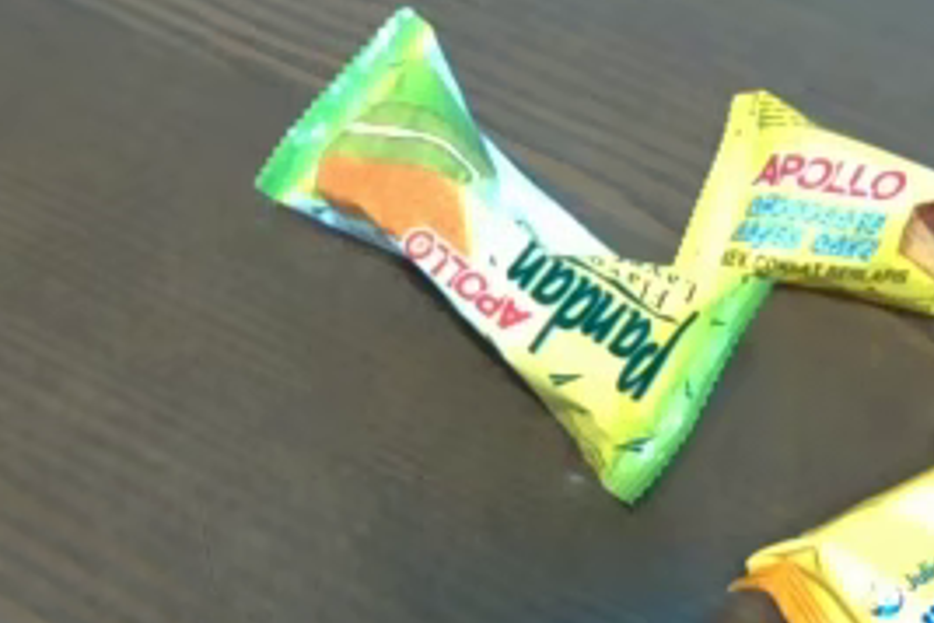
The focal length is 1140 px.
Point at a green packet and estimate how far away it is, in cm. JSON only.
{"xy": [613, 330], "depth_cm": 24.0}
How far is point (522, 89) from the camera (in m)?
0.334
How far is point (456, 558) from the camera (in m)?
0.237
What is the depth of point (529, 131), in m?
0.323
